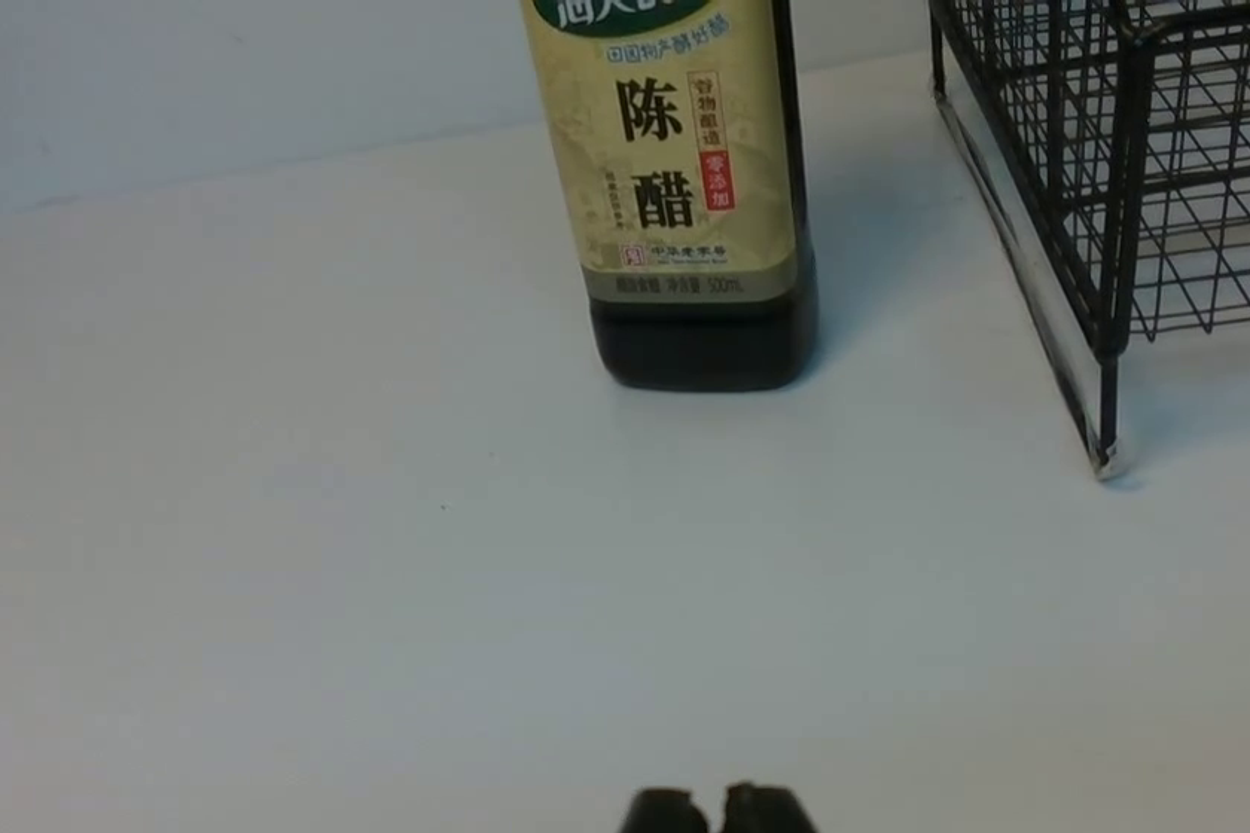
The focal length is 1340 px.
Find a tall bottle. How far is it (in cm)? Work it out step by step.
Pixel: (695, 226)
Endpoints: (564, 202), (804, 179)
Size in the image = sqrt((804 - 564)^2 + (202 - 179)^2) = 241 px
Real size: about 6.1 cm
Distance from the camera = focal length * real size / size in the image = 1340 * 6.1 / 241 = 33.9 cm
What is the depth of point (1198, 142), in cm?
41.7
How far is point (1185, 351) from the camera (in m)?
0.364
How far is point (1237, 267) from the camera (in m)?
0.385
